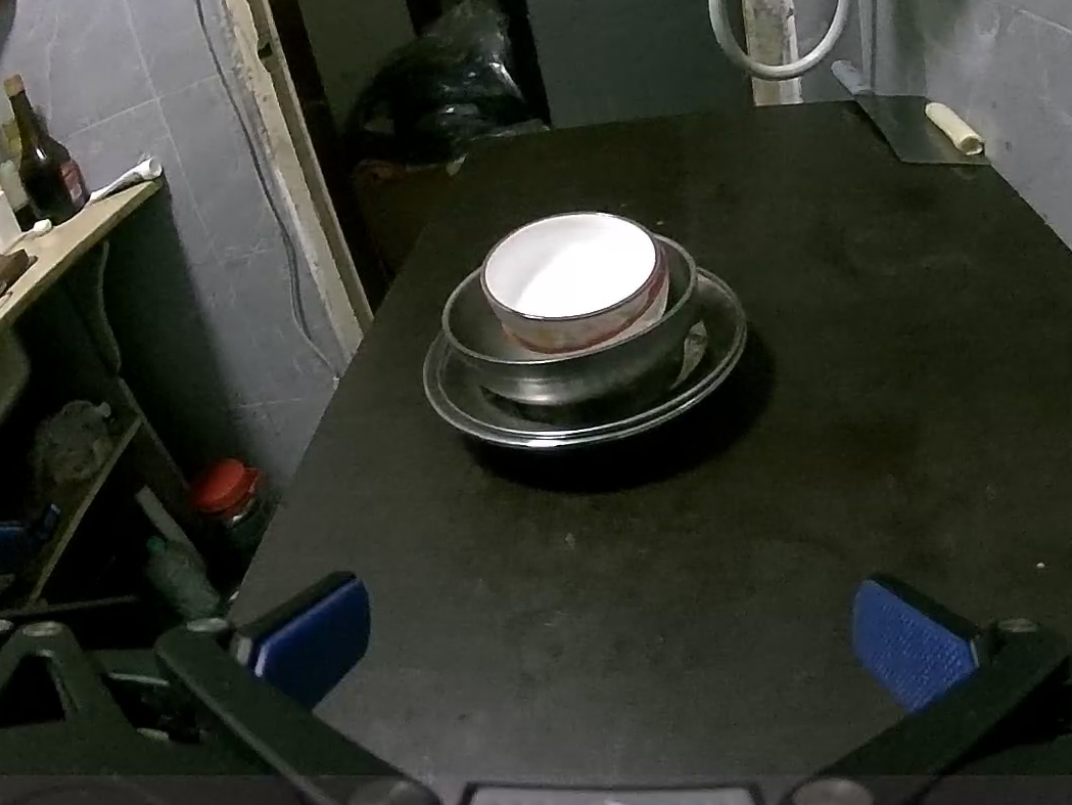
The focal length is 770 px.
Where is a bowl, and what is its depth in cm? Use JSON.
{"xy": [570, 280], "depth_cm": 36.3}
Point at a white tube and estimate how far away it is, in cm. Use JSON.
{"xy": [843, 3], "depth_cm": 81.9}
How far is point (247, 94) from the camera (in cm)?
98.4
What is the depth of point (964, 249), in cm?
48.4
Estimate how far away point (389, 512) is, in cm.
37.0
